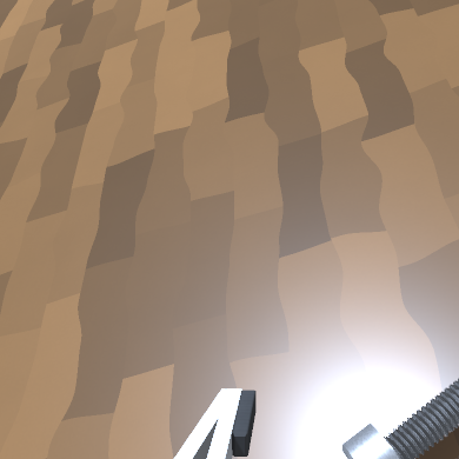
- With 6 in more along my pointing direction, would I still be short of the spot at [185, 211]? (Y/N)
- N.
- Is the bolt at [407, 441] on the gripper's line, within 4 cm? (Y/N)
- Y.
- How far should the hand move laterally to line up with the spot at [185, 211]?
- 53 mm to the left.
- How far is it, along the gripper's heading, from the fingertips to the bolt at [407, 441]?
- About 16 mm.
